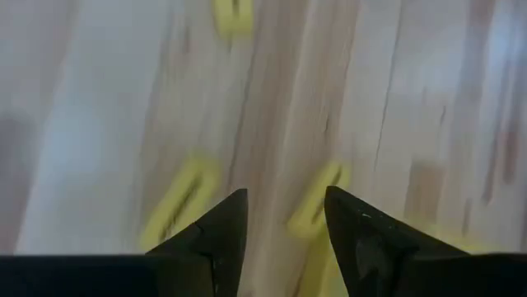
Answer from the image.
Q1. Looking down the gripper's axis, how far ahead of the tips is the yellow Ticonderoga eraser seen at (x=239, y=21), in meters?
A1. 0.093 m in the pointing direction.

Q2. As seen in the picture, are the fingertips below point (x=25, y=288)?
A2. No.

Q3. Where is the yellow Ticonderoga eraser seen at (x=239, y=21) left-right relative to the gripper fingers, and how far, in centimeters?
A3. From here, 2.7 cm to the left.

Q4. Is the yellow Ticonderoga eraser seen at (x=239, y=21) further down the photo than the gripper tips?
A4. No.

